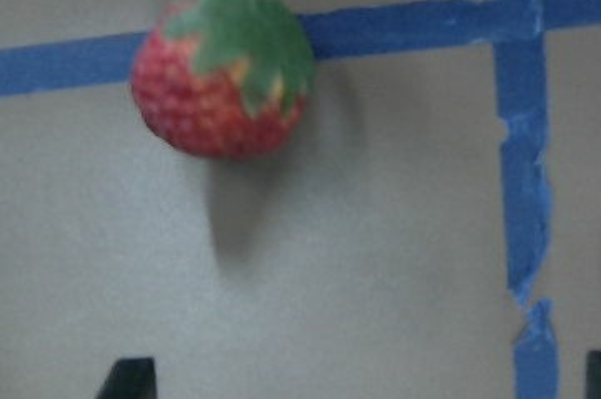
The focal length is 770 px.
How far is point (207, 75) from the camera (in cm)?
13.8
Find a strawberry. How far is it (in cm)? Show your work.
Position in the image: (223, 72)
Endpoints: (144, 43), (306, 101)
Span in pixels = sqrt((306 - 144)^2 + (101 - 43)^2) = 172 px
Physical span: about 3.2 cm
Distance = focal length * physical span / span in pixels = 770 * 3.2 / 172 = 14.3 cm
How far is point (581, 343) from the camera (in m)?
0.166
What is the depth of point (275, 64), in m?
0.141
